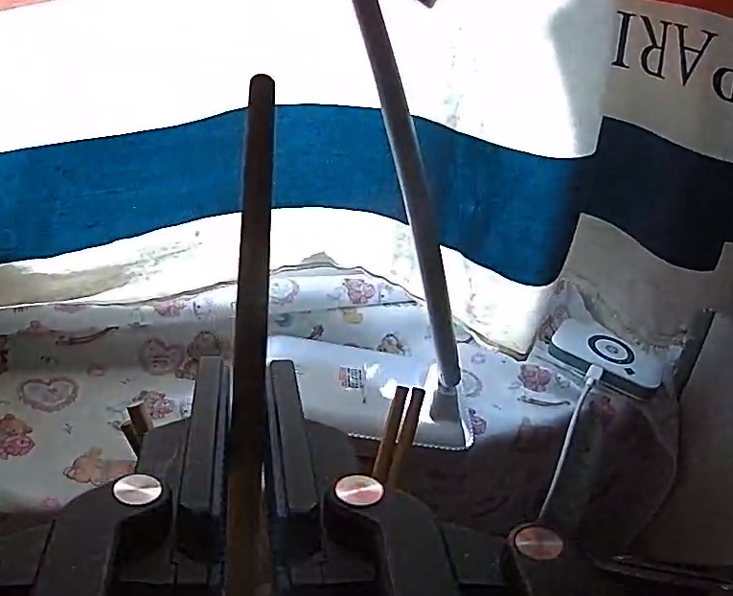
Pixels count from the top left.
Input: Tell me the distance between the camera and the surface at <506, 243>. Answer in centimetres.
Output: 28.3 centimetres.
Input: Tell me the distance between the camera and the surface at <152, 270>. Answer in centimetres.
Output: 32.5 centimetres.
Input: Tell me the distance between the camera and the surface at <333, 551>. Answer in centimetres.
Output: 7.8 centimetres.
